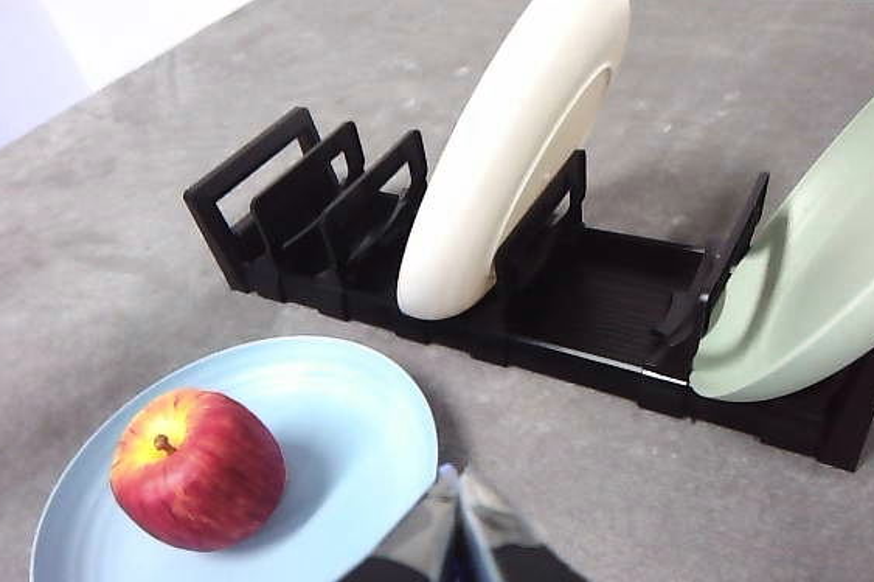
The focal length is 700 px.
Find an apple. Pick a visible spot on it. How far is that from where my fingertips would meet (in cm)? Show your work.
Where the fingertips would meet: at (458, 491), depth ≈ 13.4 cm
Apple: at (201, 469), depth ≈ 30.0 cm
Forward = object depth - fingertip depth = 30.0 - 13.4 = 16.6 cm
Right of the fingertips ≈ -11.0 cm
Down from the fingertips ≈ 2.2 cm
Straight-line distance = √(forward² + right² + down²) = √(16.6² + (-11.0)² + 2.2²) = 20.0 cm
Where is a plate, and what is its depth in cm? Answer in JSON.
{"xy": [346, 436], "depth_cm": 37.5}
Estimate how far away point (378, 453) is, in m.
0.363
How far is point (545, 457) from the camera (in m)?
0.351
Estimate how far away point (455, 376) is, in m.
0.402
